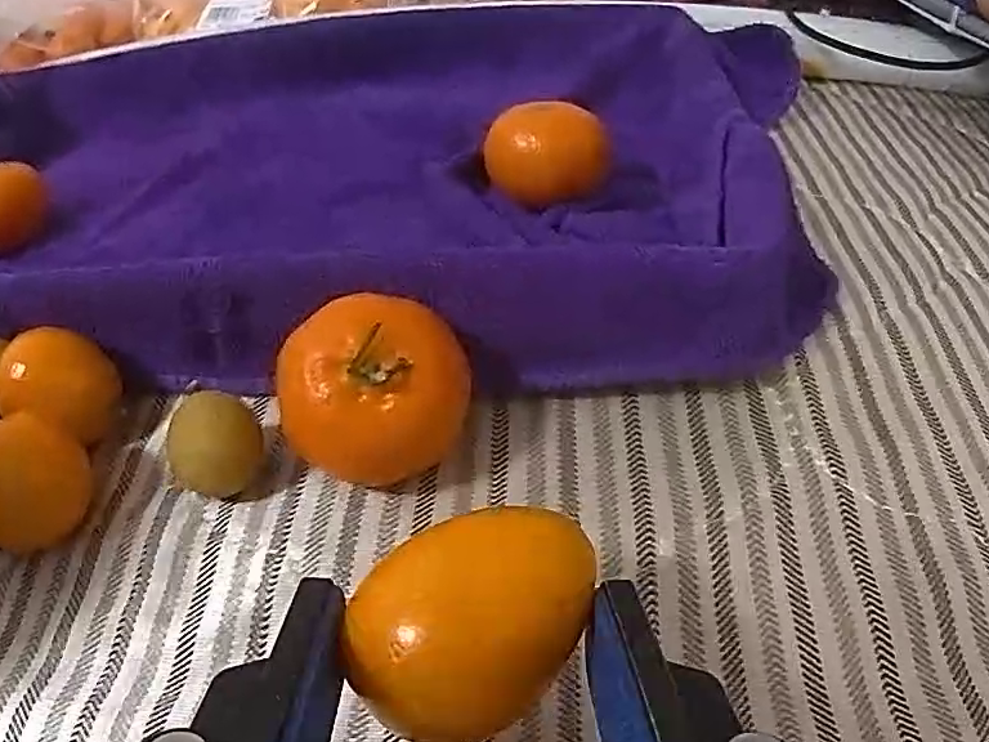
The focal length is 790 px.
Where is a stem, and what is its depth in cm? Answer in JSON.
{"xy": [367, 366], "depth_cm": 15.9}
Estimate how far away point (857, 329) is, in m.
0.204
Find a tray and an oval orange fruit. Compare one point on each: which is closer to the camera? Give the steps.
Tray: pixel (317, 286), depth ≈ 18.4 cm
Oval orange fruit: pixel (468, 626), depth ≈ 10.2 cm
Compare the depths: 10.2 < 18.4
Closer to the camera: oval orange fruit
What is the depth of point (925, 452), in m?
0.170
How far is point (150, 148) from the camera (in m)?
0.326
